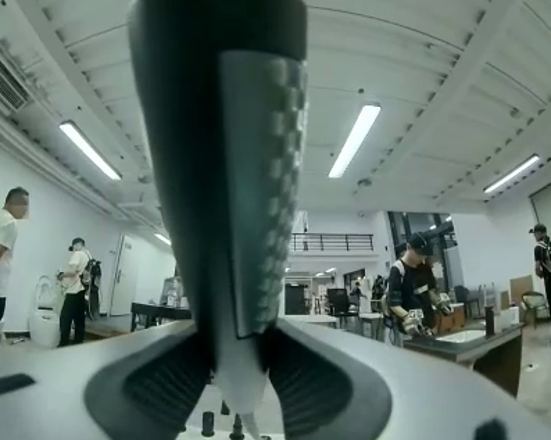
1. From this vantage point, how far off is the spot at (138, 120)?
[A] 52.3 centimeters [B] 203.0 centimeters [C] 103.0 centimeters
B
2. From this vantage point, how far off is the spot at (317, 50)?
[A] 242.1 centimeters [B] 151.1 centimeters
B
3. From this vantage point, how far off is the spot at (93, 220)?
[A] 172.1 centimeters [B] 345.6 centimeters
B
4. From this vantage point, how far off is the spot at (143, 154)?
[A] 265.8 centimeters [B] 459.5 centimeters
A
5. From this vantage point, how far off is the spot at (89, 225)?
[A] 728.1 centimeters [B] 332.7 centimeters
B
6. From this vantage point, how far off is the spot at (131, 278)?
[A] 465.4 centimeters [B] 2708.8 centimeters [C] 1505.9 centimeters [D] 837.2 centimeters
A
